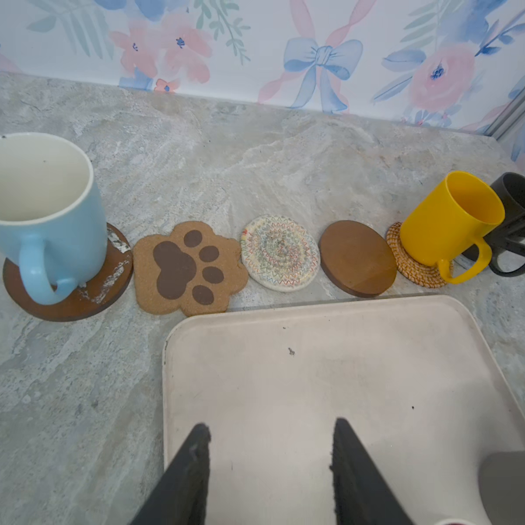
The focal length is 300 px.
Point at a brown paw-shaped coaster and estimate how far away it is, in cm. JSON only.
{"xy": [190, 272], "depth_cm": 32.2}
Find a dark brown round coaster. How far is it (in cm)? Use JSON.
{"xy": [356, 254], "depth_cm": 39.0}
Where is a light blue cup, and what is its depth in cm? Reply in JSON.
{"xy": [23, 187], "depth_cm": 24.0}
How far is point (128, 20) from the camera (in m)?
0.419
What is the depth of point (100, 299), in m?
0.279
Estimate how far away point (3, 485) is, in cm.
21.1
